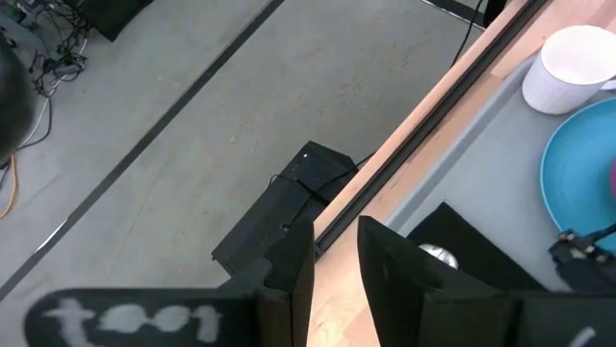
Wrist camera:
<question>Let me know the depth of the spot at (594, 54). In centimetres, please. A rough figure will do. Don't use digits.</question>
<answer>thirty-nine centimetres</answer>
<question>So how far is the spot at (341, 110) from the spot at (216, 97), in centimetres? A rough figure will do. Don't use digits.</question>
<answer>seventy centimetres</answer>
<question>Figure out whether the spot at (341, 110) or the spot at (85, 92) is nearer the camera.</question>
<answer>the spot at (341, 110)</answer>
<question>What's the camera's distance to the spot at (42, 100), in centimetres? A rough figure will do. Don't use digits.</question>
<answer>two hundred centimetres</answer>
